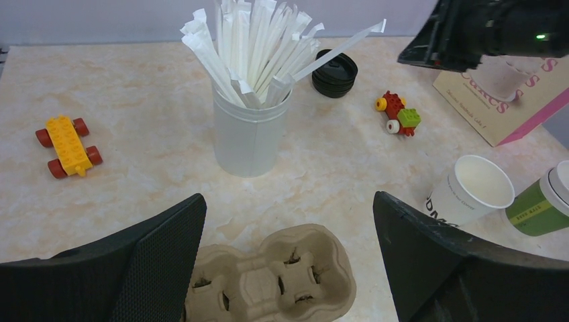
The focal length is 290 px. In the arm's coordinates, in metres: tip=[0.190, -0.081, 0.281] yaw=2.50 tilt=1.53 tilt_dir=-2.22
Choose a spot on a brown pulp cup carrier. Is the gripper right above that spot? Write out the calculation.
Brown pulp cup carrier: at (285, 284)
Where the gripper would land: (258, 291)
Gap right in the image ~ 0.034 m
Gap up in the image ~ 0.019 m
Image right, in the arm's axes = (cos(yaw), sin(yaw)) = (cos(2.50), sin(2.50)) = (-0.801, 0.598)
Image up, in the arm's axes = (-sin(yaw), cos(yaw)) = (-0.598, -0.801)
Move = gap right * image right + gap up * image up = 0.034 * (-0.801, 0.598) + 0.019 * (-0.598, -0.801) = (-0.039, 0.005) m
Goal = tip + move = (0.190, -0.081) + (-0.039, 0.005) = (0.151, -0.076) m
Length of the move = sqrt((-0.039)**2 + 0.005**2) = 0.039 m
Lined up (within 0.02 m)? 0.039 >= 0.02, so no
